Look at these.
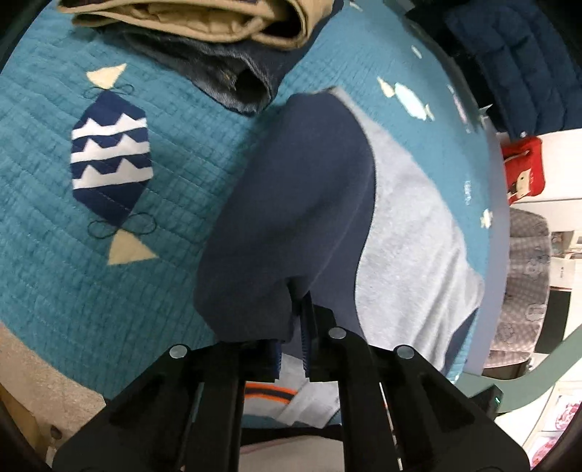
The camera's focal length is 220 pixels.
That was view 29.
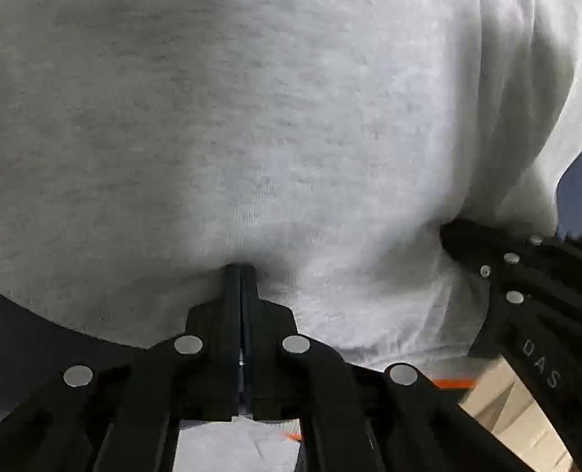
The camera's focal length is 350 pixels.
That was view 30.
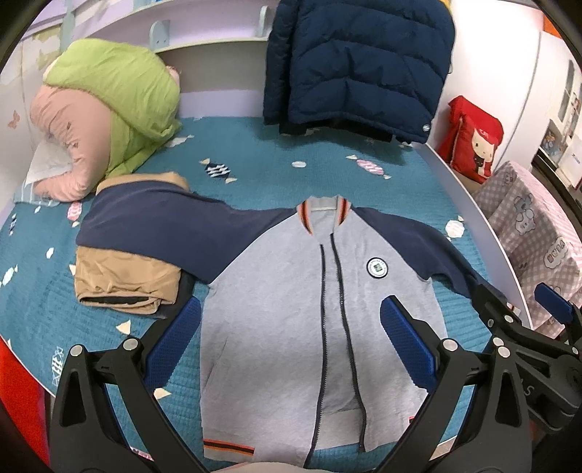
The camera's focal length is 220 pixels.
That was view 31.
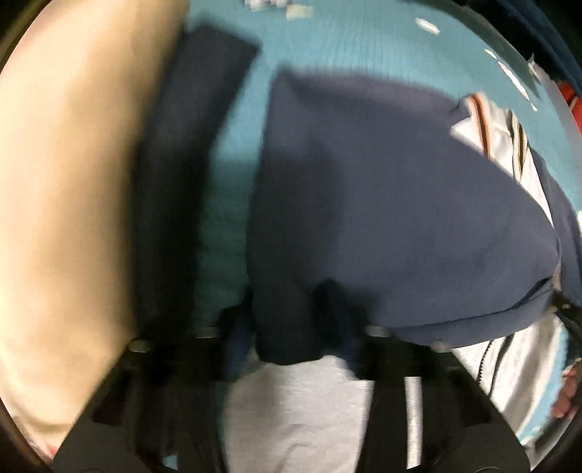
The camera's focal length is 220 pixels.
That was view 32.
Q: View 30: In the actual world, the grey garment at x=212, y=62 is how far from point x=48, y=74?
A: Around 4.8cm.
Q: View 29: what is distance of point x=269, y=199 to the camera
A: Around 14.0cm.
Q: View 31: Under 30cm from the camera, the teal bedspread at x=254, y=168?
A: No.
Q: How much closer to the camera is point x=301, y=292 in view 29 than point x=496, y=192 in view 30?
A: 2.4cm.
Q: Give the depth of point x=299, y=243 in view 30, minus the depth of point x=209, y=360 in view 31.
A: -17.2cm.
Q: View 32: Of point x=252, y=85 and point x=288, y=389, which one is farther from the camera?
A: Point x=252, y=85.
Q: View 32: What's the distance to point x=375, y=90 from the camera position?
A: Around 13.7cm.
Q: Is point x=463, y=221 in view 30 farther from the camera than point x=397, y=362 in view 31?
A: No.
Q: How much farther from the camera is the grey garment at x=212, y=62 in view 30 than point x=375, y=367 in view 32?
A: 2.7cm.
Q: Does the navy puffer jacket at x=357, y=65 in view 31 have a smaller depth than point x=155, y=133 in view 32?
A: No.
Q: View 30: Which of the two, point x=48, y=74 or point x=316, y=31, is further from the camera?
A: Point x=316, y=31.
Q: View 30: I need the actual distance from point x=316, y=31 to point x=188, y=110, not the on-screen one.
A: Around 4.8cm.
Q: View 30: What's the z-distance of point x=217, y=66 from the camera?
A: Around 8.9cm.
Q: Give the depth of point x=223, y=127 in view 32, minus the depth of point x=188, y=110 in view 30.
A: 4.5cm.
